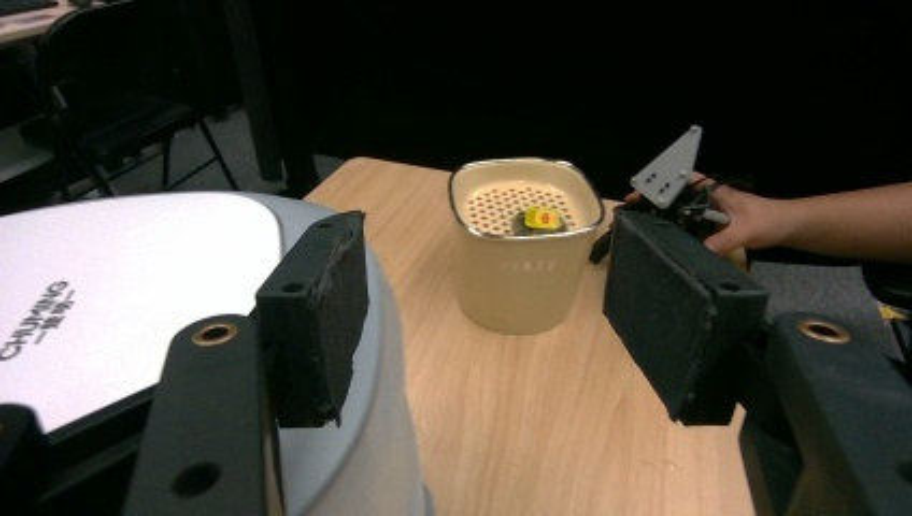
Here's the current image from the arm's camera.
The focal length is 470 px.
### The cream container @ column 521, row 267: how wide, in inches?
That'd be about 4.9 inches.

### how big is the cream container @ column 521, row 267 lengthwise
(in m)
Estimated 0.185 metres.

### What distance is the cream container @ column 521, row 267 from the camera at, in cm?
That's 41.7 centimetres.

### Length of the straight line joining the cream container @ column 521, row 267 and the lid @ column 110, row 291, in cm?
Roughly 31.1 centimetres in a straight line.

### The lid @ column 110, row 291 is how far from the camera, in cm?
Approximately 16.7 centimetres.

